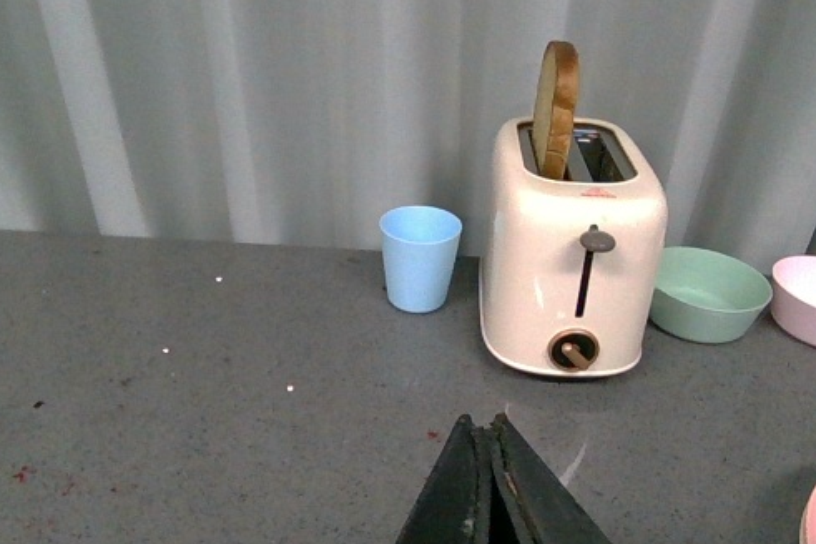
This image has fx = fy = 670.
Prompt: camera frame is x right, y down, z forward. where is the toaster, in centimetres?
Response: (11.5, -2.8, 48.7)

